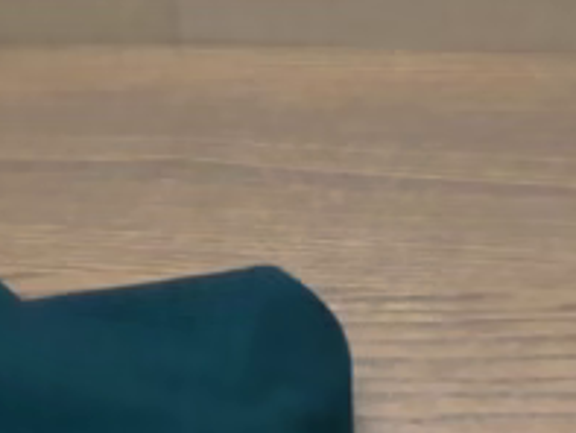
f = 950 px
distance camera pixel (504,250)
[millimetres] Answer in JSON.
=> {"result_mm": 436}
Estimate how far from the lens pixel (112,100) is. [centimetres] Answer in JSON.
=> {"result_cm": 56.0}
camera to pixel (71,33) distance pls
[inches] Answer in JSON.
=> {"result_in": 24.8}
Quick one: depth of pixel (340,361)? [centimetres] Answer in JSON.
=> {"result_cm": 30.7}
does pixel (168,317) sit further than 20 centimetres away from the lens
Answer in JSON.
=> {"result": true}
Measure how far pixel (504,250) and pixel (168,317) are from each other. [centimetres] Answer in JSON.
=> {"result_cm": 19.0}
